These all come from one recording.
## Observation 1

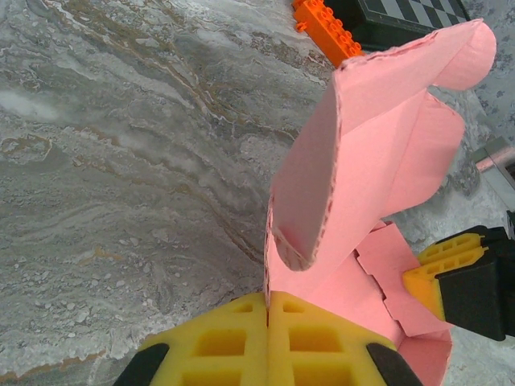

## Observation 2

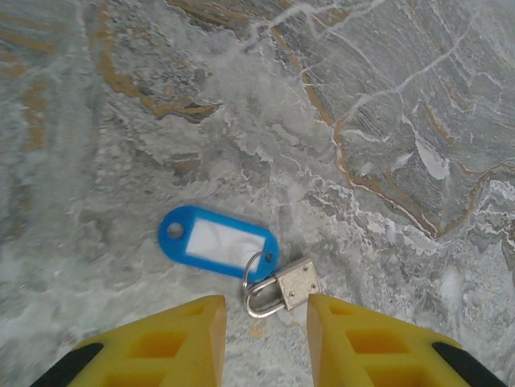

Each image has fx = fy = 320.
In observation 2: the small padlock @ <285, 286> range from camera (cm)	13.0
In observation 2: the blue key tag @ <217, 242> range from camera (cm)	12.6
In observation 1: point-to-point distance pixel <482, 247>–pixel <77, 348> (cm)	25.6
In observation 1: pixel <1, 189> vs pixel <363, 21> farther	pixel <363, 21>
